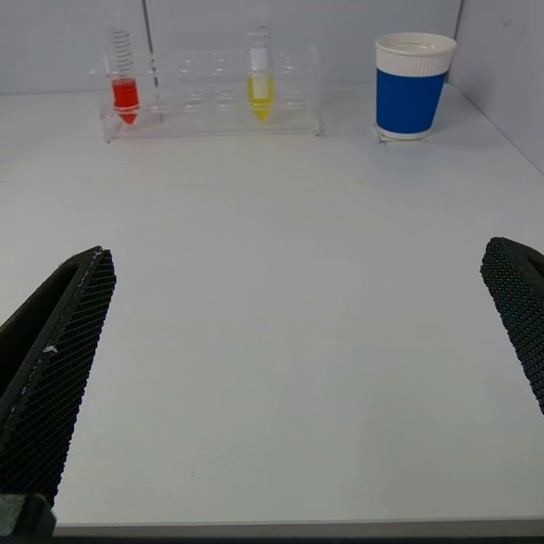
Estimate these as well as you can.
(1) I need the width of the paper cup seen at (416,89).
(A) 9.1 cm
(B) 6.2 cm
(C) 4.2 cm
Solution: (B)
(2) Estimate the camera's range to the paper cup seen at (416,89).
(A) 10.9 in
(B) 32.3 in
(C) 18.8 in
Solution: (C)
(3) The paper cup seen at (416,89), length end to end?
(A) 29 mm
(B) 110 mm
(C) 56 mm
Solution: (B)
